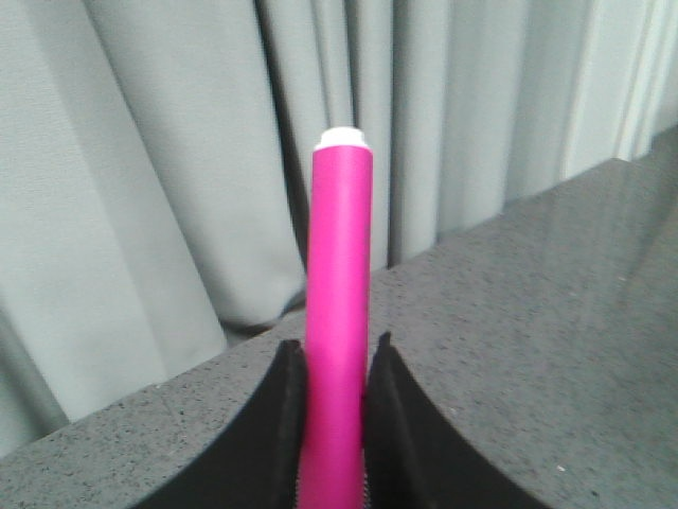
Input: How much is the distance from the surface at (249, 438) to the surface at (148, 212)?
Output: 28.9 cm
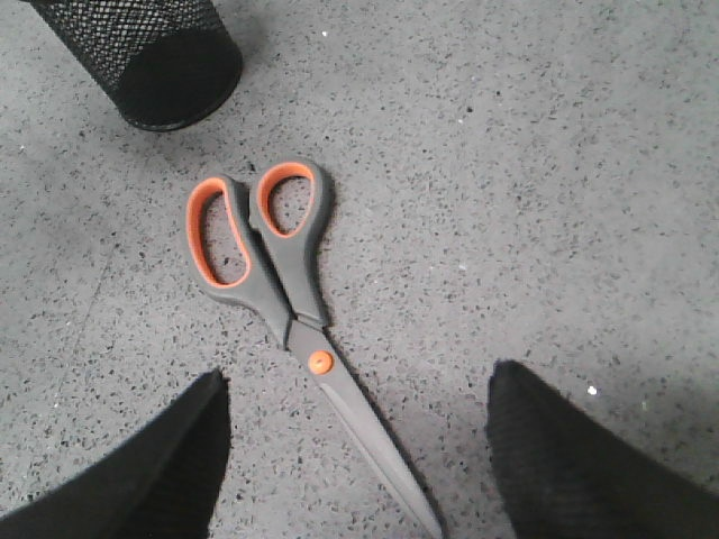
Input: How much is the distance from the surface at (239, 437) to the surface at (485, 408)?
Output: 10.1 cm
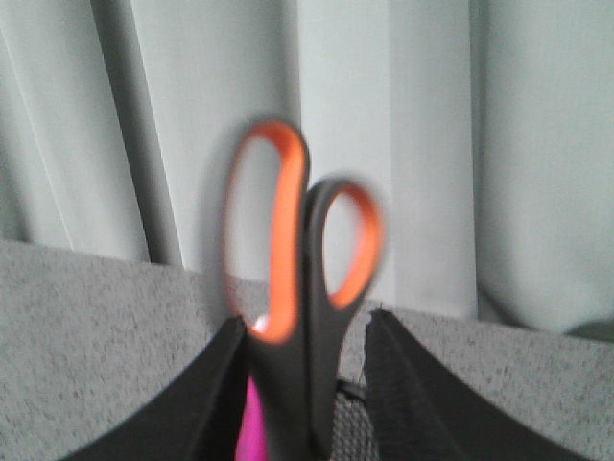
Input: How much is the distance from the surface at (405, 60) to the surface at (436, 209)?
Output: 10.1 cm
